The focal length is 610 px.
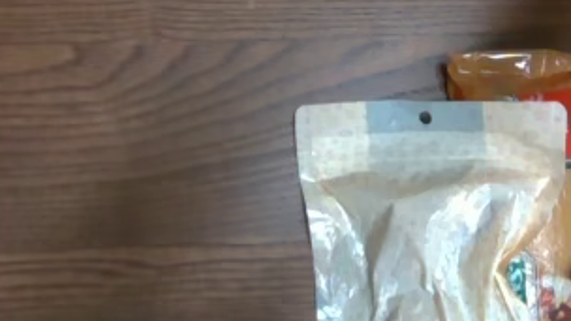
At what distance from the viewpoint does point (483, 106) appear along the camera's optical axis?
365 millimetres

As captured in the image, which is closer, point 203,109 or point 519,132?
point 519,132

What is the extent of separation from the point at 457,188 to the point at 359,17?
0.418 ft

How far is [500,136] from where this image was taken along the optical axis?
0.361m

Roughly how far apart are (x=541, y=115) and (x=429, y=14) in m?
0.097

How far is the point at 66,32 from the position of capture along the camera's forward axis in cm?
38.9

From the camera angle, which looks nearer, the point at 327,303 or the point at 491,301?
the point at 491,301

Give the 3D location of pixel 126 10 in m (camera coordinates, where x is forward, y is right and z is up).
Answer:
(0.390, -0.095, 0.090)

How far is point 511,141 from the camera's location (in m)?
0.358

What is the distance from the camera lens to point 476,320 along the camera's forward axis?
0.332 meters

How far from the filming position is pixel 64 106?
385mm

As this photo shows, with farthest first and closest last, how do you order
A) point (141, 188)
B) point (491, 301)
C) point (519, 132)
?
1. point (141, 188)
2. point (519, 132)
3. point (491, 301)

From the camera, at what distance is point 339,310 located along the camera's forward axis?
1.234 feet

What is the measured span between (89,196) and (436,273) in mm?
213

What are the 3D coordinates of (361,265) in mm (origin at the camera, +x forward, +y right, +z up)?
(377, 48, -66)

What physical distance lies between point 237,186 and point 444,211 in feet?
0.419

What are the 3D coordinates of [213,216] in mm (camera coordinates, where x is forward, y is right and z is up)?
(382, -44, -35)

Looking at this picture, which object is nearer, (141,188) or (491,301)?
(491,301)

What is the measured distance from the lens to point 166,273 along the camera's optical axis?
379 mm

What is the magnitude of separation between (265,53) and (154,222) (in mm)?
125

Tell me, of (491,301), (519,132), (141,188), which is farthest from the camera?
(141,188)

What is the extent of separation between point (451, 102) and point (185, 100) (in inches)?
6.45

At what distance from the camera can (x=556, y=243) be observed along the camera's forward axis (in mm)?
351
